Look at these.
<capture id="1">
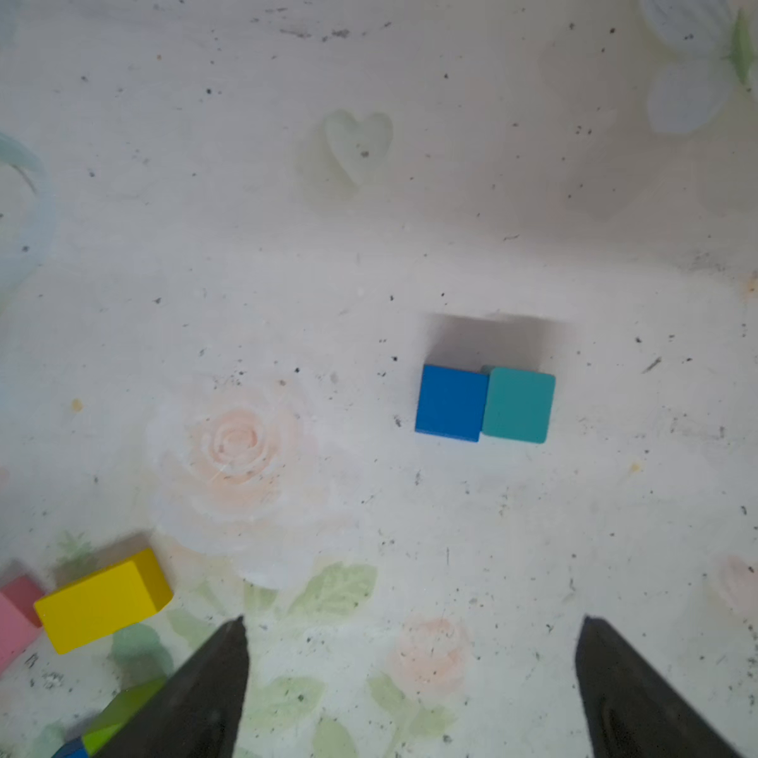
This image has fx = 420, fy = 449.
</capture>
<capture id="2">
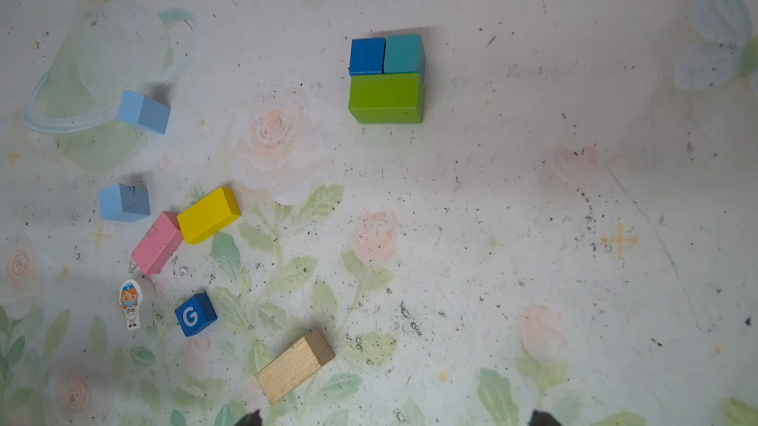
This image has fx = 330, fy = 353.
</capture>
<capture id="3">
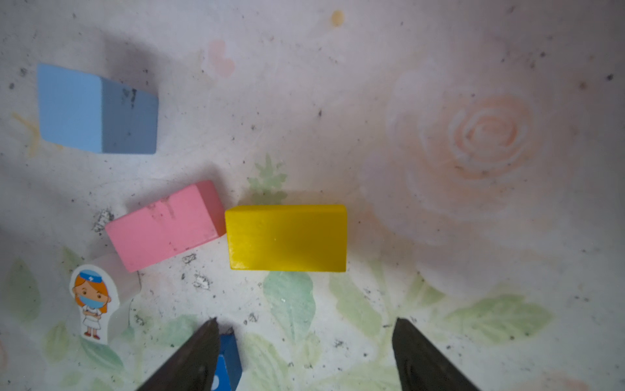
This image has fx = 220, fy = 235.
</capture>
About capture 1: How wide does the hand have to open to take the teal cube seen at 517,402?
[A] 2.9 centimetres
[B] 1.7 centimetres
A
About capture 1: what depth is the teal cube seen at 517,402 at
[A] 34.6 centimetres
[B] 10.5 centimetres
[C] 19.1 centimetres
C
